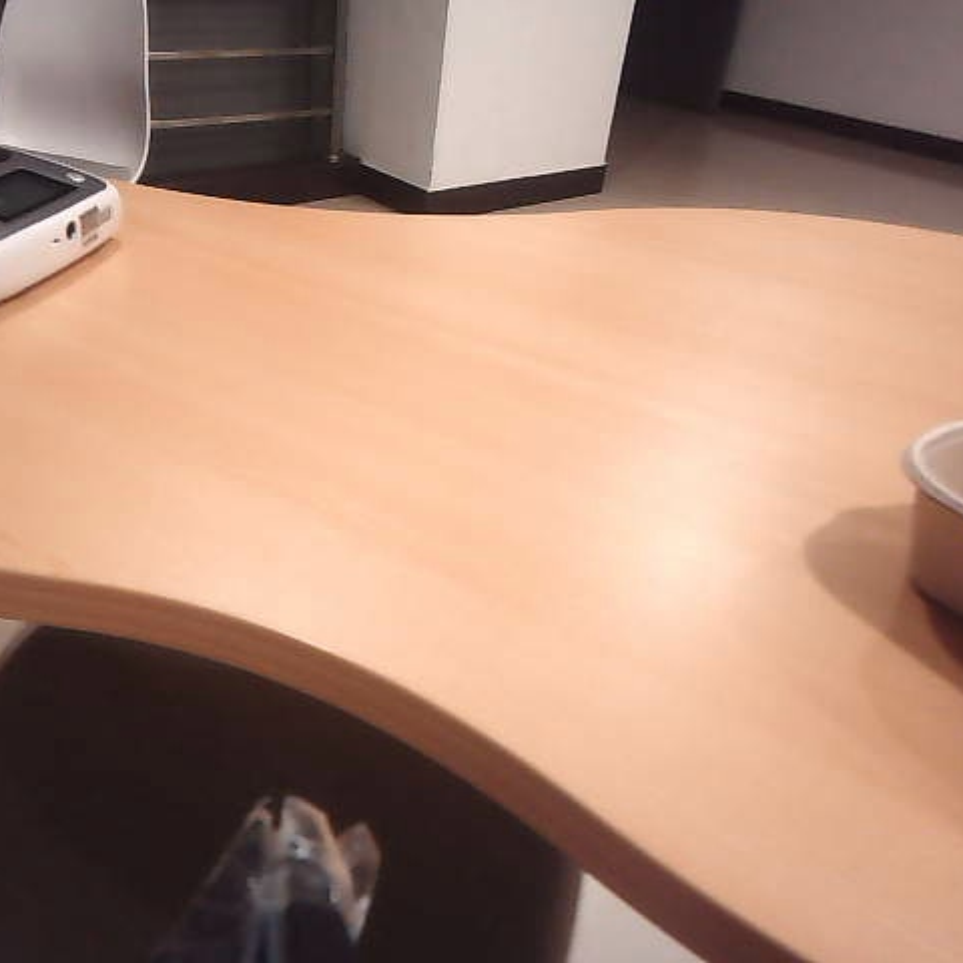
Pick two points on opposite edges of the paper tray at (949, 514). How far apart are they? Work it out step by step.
Physical size ≈ 7.3 cm
Opposite edges: (944, 424), (944, 608)
Apparent size = 608 − 424 = 184 px
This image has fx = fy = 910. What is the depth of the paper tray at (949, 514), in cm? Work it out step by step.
Distance = focal length × physical size ÷ apparent size = 910 × 7.3 ÷ 184 = 36.1 cm
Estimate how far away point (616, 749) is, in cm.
28.4
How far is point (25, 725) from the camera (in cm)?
56.0
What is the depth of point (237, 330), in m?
0.540
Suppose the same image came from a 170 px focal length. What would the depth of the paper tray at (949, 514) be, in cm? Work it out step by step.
Distance = focal length × physical size ÷ apparent size = 170 × 7.3 ÷ 184 = 6.7 cm
